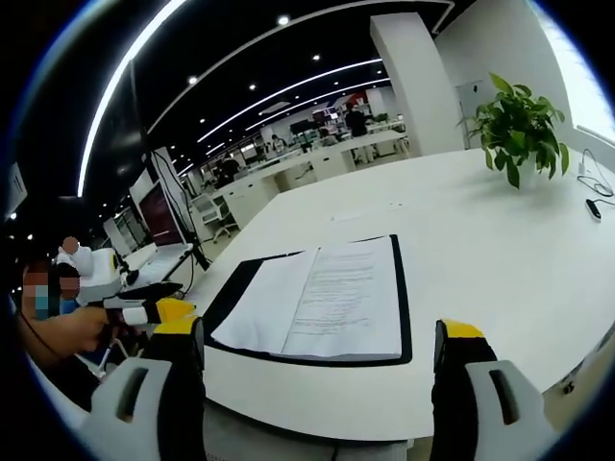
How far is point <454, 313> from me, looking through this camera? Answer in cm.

Roughly 23.9 centimetres from the viewpoint.

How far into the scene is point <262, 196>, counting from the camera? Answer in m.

Somewhere near 2.711 metres.

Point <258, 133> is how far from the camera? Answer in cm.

It's 576.2 centimetres away.

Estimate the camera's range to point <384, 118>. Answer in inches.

Depth: 185.5 inches.

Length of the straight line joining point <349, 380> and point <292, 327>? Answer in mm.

Straight line: 143 millimetres.

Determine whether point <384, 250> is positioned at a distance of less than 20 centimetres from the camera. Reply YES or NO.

NO.

